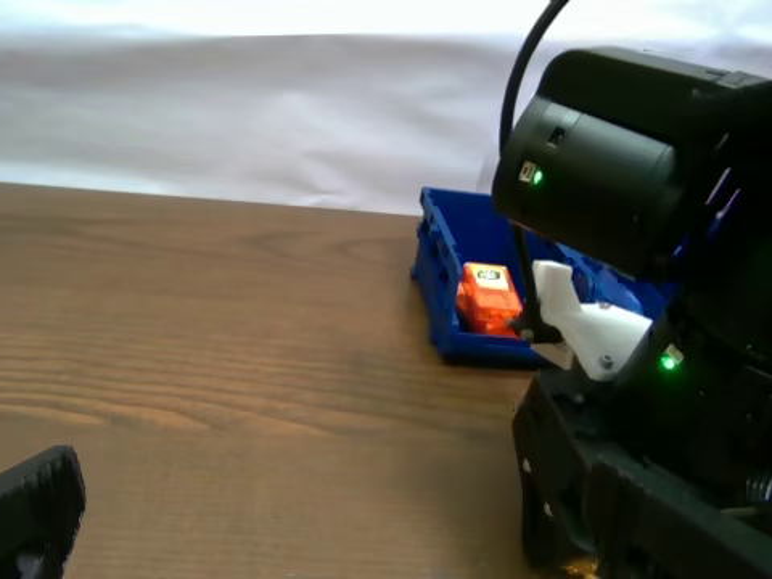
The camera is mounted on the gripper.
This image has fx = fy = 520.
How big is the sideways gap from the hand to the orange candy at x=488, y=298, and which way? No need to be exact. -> 11 centimeters right
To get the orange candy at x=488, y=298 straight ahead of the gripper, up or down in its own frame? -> down
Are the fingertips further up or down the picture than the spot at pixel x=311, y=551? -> up
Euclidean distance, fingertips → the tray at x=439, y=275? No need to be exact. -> 34 centimeters
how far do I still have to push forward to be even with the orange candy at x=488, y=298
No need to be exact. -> 29 centimeters
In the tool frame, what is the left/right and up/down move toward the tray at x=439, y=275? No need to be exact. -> 7 centimeters right, 10 centimeters down
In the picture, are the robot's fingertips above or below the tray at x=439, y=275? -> below
